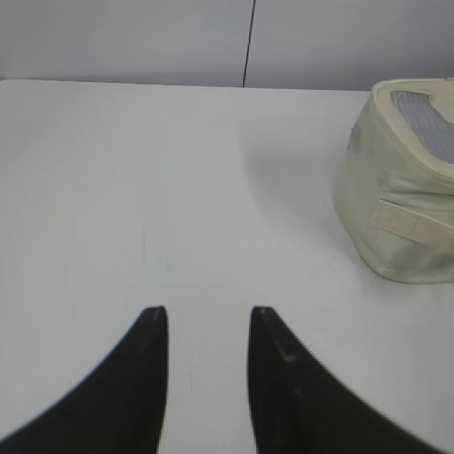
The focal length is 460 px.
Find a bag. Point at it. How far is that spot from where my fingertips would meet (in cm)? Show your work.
Where the fingertips would meet: at (208, 349), depth ≈ 12.0 cm
Bag: at (420, 181), depth ≈ 36.3 cm
Forward = object depth - fingertip depth = 36.3 - 12.0 = 24.3 cm
Right of the fingertips ≈ 17.0 cm
Down from the fingertips ≈ -5.9 cm
Straight-line distance = sqrt(forward^2 + right^2 + down^2) = sqrt(24.3^2 + 17.0^2 + (-5.9)^2) = 30.2 cm
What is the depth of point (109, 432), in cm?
6.7
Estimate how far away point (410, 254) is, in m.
0.418
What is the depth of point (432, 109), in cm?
42.7
